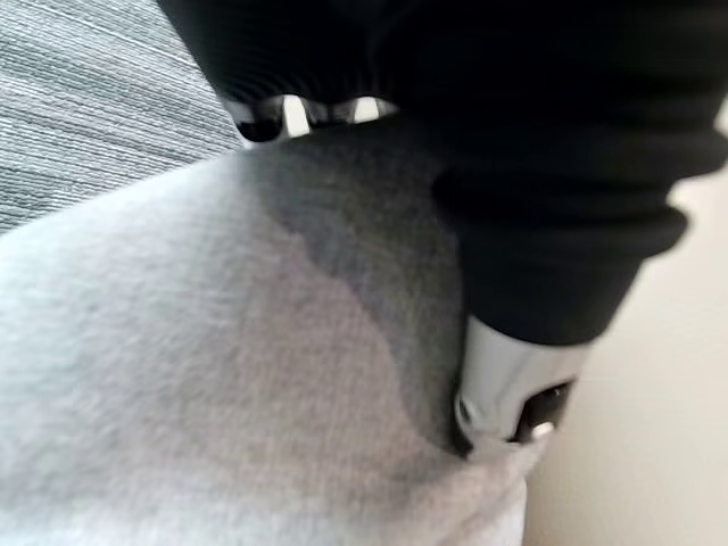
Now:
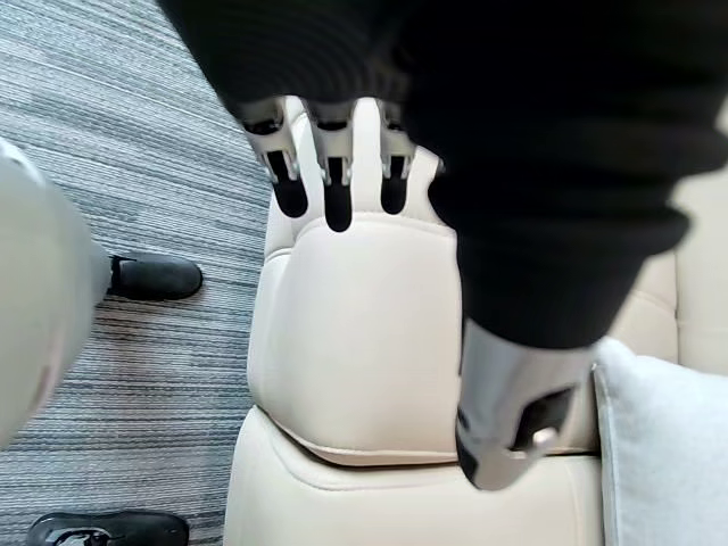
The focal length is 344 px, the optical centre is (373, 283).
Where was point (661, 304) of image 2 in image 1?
out of view
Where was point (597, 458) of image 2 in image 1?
out of view
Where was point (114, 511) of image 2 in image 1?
out of view
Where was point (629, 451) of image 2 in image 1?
out of view
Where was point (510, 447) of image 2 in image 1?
on the gripper
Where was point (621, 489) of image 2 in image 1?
out of view
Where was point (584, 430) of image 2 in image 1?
out of view
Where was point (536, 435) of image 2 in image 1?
on the gripper
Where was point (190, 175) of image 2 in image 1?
[138, 133]
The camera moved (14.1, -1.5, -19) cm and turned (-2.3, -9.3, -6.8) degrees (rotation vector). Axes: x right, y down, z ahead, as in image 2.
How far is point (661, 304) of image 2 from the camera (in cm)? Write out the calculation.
In image 1: out of view, so can't triangulate
Depth by eye: about 46.5 cm
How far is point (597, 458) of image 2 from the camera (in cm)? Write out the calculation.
In image 1: out of view, so can't triangulate
Depth by eye: about 39.9 cm
